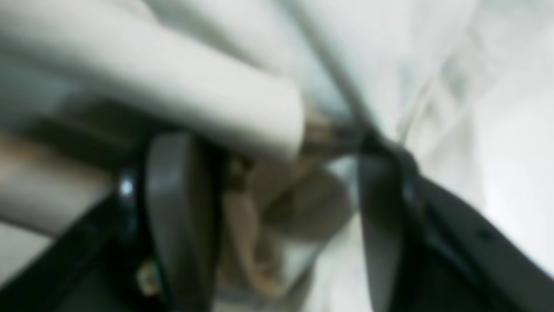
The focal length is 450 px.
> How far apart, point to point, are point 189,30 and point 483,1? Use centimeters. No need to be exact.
8 centimeters
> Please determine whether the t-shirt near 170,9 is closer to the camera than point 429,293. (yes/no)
no
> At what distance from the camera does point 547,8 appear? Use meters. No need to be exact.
0.13 meters
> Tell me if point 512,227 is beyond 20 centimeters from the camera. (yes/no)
no
